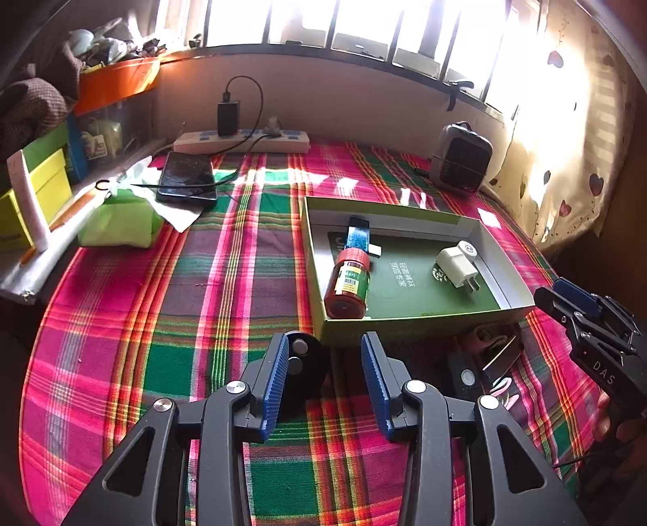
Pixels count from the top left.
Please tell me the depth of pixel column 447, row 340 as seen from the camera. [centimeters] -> 19.3
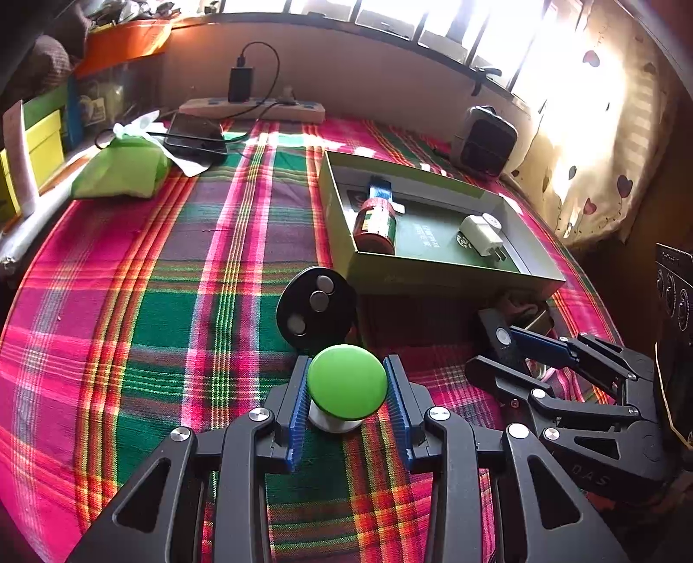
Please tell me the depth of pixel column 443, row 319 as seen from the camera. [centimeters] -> 17.8
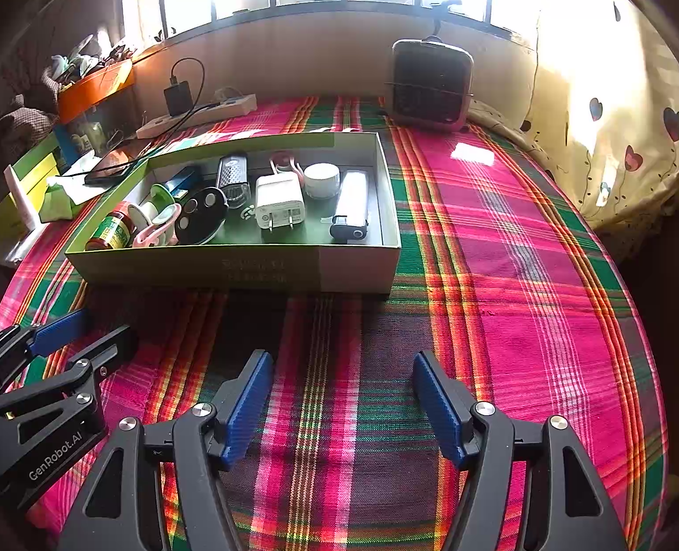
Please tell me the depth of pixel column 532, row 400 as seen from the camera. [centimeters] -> 10.3
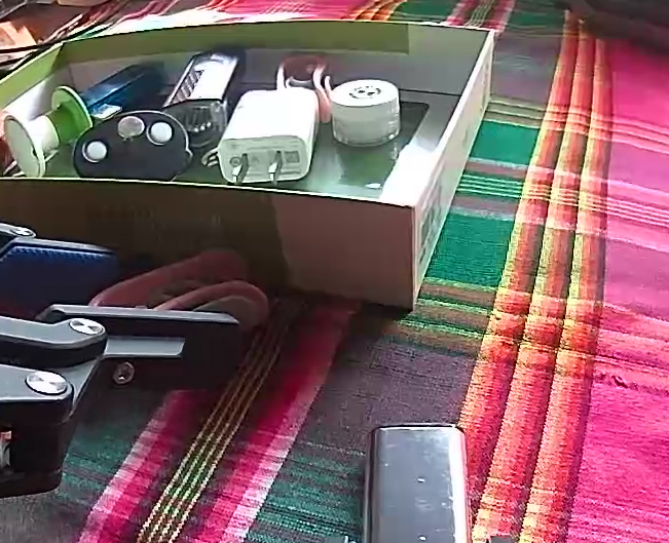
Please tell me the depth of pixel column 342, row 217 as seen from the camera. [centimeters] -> 16.4
